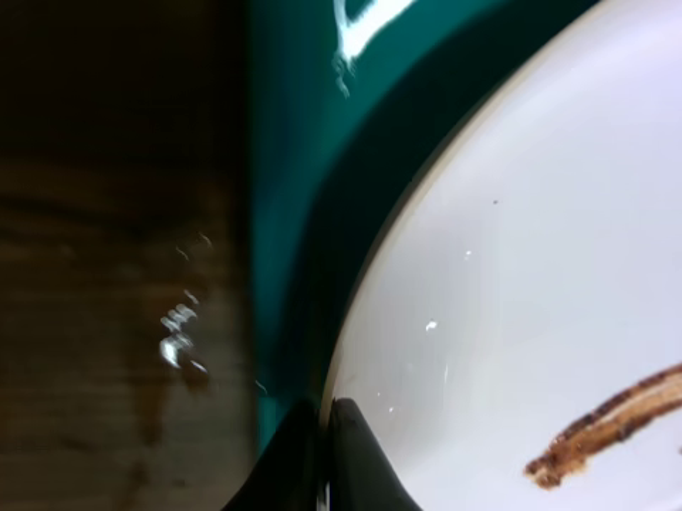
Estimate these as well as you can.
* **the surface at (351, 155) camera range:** 10.0 centimetres
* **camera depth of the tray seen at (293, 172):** 10.0 centimetres
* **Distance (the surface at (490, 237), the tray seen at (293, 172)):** 4.8 centimetres
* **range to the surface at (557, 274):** 11.8 centimetres
